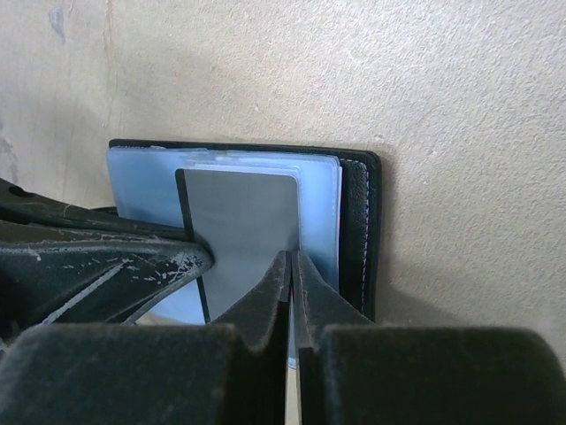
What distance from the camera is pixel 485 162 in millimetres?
104

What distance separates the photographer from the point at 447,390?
3.0cm

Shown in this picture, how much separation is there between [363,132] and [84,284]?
0.12 m

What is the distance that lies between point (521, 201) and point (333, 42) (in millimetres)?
73

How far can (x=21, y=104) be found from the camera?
279mm

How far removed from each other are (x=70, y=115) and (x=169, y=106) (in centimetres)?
9.9

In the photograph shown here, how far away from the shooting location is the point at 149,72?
0.18m

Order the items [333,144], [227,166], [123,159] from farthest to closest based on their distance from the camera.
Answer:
[123,159] → [227,166] → [333,144]

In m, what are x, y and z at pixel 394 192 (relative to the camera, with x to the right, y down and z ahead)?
(0.036, -0.006, 0.124)

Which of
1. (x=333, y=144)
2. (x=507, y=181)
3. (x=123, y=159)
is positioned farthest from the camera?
(x=123, y=159)

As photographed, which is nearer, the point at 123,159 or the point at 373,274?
the point at 373,274

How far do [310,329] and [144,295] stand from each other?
0.376 feet

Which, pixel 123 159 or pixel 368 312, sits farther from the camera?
pixel 123 159

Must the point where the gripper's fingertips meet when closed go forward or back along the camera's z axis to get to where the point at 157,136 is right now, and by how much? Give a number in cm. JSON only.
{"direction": "forward", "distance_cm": 4.2}

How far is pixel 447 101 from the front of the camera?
0.11 m

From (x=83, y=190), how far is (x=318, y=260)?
19.1 cm

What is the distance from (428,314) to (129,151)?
0.491 ft

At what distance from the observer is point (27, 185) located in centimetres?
32.0

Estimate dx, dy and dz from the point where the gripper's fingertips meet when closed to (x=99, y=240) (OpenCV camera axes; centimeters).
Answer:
(-7.5, -0.7, 0.2)

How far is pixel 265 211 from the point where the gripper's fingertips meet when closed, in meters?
0.02

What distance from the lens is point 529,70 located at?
0.303 feet

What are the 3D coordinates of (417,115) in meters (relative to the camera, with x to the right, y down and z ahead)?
(0.040, -0.028, 0.112)

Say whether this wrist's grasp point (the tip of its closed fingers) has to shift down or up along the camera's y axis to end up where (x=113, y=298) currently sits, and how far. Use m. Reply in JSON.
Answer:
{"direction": "down", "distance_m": 0.019}

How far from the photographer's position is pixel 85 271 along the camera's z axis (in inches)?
6.10

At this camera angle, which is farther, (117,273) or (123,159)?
(123,159)

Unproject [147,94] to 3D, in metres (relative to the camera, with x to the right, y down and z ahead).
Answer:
(-0.065, -0.057, 0.187)

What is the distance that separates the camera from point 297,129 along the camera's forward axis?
0.459 ft
